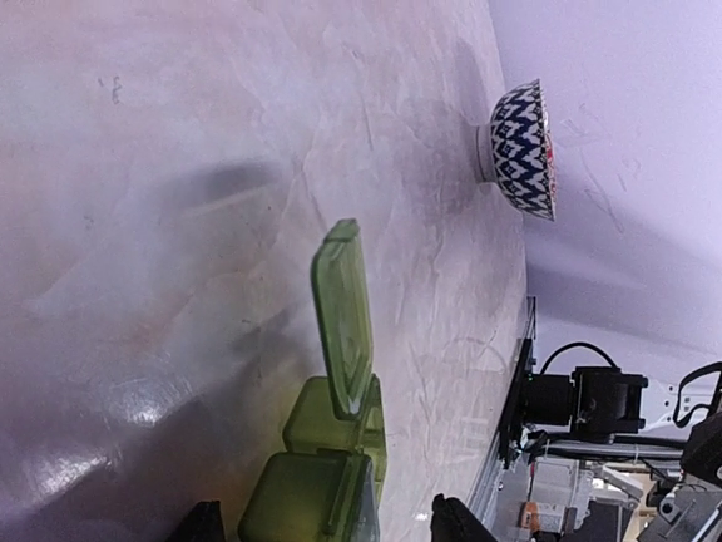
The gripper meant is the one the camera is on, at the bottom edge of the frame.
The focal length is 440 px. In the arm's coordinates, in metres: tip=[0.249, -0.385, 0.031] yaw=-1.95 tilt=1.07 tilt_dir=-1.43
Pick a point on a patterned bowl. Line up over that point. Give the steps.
Patterned bowl: at (514, 144)
Going straight down, the gripper lands at: (328, 521)
Gap right in the picture ≈ 0.232 m
Gap up in the picture ≈ 0.158 m
Picture right, in the arm's axes = (cos(yaw), sin(yaw)) = (cos(-1.95), sin(-1.95)) = (-0.370, -0.929)
Picture up, in the arm's axes = (-sin(yaw), cos(yaw)) = (0.929, -0.370)
Move = gap right * picture right + gap up * picture up = 0.232 * (-0.370, -0.929) + 0.158 * (0.929, -0.370) = (0.061, -0.274) m
New position = tip + move = (0.249, -0.385) + (0.061, -0.274) = (0.310, -0.659) m
Length of the move = sqrt(0.061^2 + (-0.274)^2) = 0.281 m
Lined up to begin with (within 0.02 m)? 0.281 >= 0.02, so no
